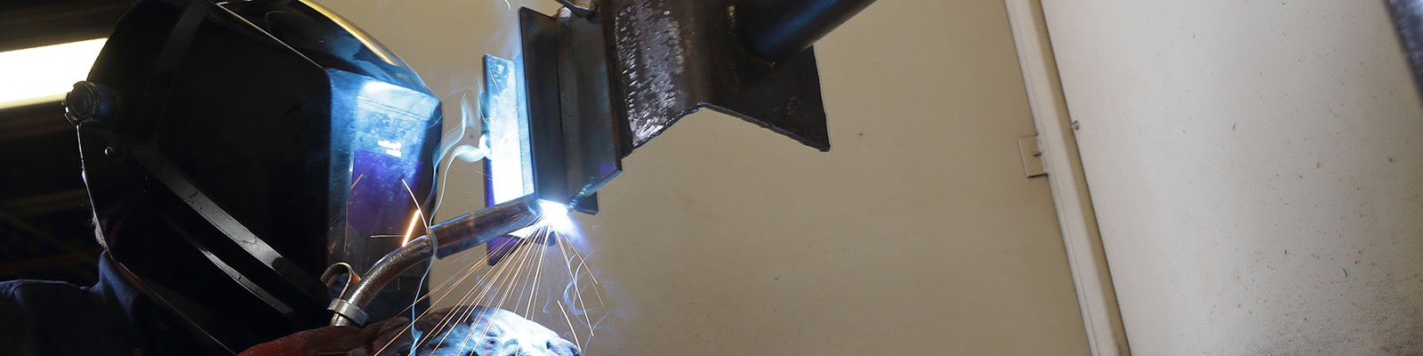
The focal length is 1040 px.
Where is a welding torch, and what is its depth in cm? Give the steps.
Location: (429, 249)
Opposite edges: (329, 306), (537, 198)
Size in pixels = √((537 - 329)² + (306 - 198)²) = 234 px
Real size ≈ 17.0 cm
Distance = focal length × real size / size in pixels = 1040 × 17.0 / 234 = 75.6 cm
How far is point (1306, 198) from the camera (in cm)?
87.6
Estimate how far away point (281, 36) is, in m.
1.007
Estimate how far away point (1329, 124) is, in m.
0.836
